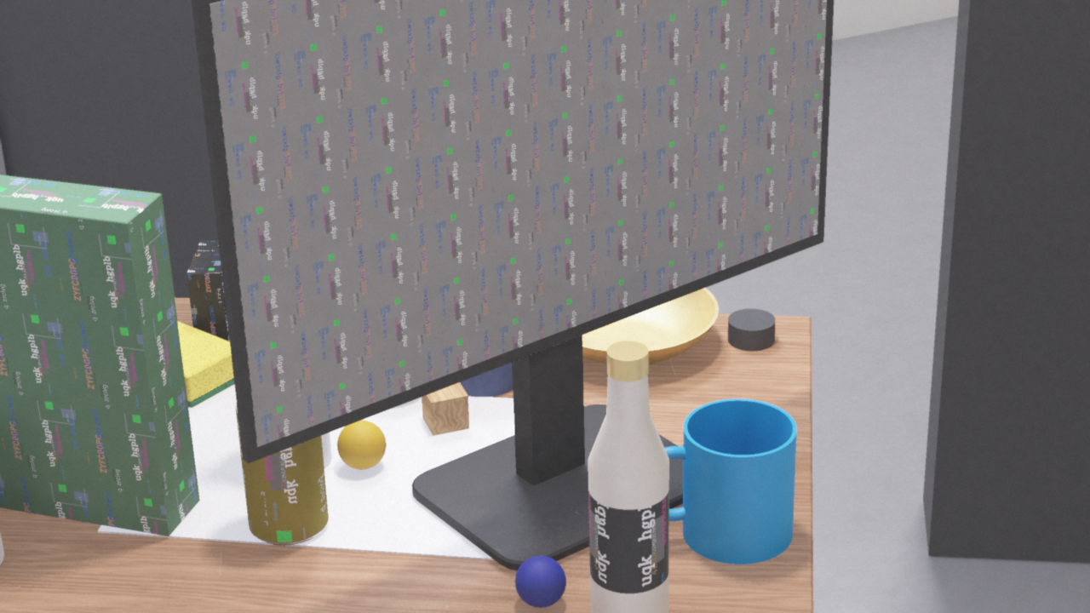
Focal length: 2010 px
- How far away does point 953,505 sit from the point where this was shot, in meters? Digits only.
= 2.95
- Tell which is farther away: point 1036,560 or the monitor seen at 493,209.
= point 1036,560
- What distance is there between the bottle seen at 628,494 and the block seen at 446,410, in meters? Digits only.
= 0.35
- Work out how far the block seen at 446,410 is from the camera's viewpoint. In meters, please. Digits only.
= 1.78
